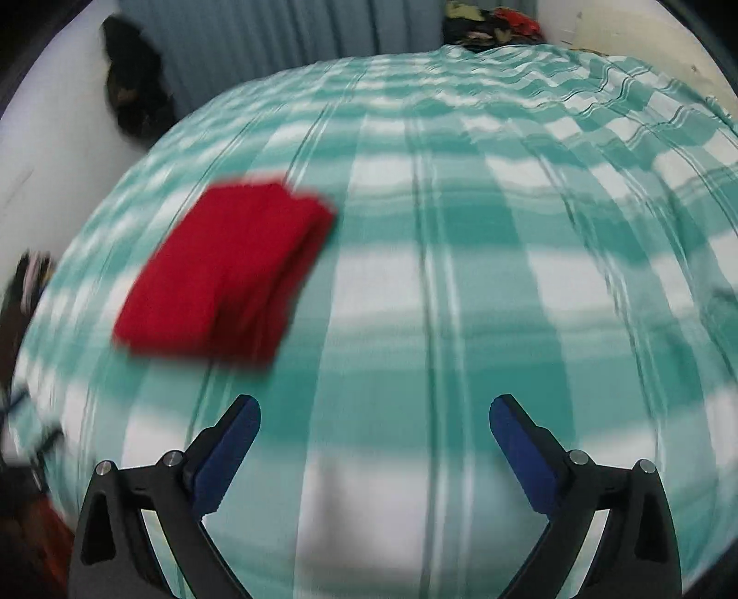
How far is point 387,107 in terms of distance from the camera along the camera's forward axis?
17.50 inches

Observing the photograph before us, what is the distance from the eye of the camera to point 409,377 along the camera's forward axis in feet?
0.579

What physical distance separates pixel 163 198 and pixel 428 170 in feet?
1.457

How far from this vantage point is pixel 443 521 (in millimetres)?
125

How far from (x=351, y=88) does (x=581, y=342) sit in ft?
2.465

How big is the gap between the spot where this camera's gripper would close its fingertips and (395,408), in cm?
4.4

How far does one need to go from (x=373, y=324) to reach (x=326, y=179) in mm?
207

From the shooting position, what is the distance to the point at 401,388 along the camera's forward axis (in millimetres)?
173

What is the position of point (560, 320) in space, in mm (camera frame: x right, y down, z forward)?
(141, 2, 181)

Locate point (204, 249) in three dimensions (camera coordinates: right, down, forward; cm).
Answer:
(-16.0, -6.3, 23.0)

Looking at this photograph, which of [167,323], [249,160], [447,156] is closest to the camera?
[167,323]

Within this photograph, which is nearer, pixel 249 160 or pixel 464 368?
pixel 464 368

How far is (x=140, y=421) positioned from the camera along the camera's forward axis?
167 mm

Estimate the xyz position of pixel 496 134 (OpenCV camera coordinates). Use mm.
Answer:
(189, -278, 337)

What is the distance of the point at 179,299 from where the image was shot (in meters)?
0.197

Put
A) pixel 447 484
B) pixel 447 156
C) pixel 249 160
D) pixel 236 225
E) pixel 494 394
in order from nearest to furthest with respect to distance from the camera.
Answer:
1. pixel 447 484
2. pixel 494 394
3. pixel 236 225
4. pixel 447 156
5. pixel 249 160

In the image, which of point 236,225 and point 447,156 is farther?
point 447,156

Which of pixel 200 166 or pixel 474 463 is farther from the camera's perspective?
pixel 200 166

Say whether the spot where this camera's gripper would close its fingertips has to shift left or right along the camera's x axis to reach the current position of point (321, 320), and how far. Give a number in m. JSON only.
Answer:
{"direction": "left", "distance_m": 0.040}

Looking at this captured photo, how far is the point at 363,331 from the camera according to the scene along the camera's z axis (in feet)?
0.658

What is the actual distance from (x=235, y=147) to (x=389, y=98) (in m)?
0.335

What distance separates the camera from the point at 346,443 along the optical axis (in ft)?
0.519

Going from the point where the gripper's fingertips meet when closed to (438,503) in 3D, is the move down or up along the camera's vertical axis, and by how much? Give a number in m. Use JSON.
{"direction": "down", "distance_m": 0.068}

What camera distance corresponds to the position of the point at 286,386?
0.599 ft

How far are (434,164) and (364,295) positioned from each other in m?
0.205

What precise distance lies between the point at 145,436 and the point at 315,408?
0.153 m

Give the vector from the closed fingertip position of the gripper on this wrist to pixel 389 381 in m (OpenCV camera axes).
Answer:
(0.009, 0.005, 0.048)
